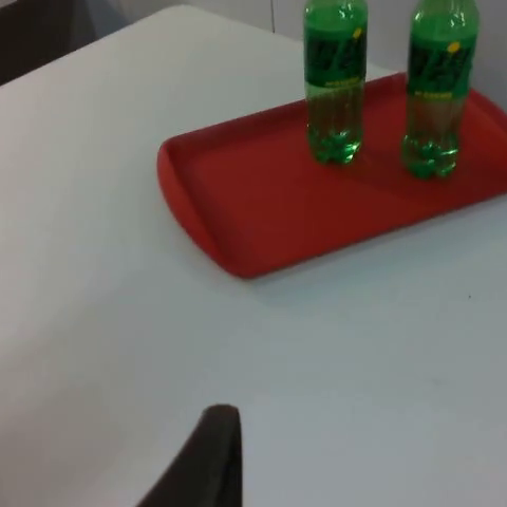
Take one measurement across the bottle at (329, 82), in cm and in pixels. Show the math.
Actual size ≈ 6.0 cm
Edges: (304, 82), (363, 82)
Apparent size = 363 - 304 = 59 px
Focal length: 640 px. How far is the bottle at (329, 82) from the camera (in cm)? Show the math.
Depth = focal length · actual size / apparent size = 640 · 6.0 / 59 = 65.1 cm
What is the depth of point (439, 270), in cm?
59.0
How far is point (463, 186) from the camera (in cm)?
66.8
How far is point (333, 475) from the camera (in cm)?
45.5
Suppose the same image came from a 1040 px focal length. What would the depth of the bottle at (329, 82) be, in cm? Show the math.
Depth = focal length · actual size / apparent size = 1040 · 6.0 / 59 = 105.8 cm
